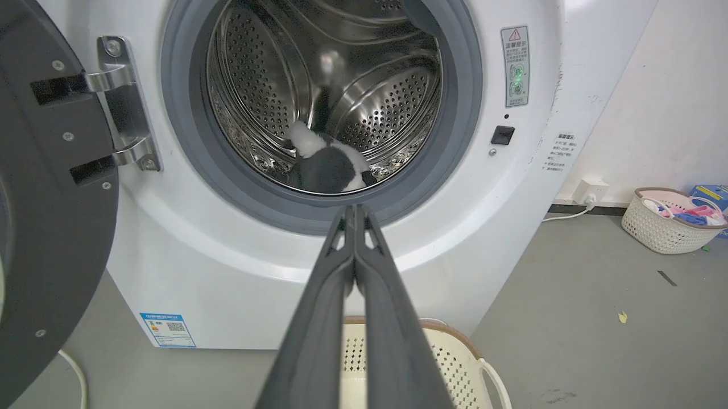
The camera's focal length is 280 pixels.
[request] Which object, the spot at pixel (545, 304) or the spot at pixel (72, 211), has more distance to the camera?
[reply] spot at pixel (545, 304)
[request] Which object, the spot at pixel (629, 232) or the spot at pixel (633, 304), has more distance to the camera?
[reply] spot at pixel (629, 232)
[request] Which object, the spot at pixel (562, 41) or the spot at pixel (441, 123), has more distance to the camera?
[reply] spot at pixel (441, 123)
[request] I'd like the distance from the camera to the spot at pixel (407, 251). I need it in centimeters. Round it. Just the number.
[reply] 42
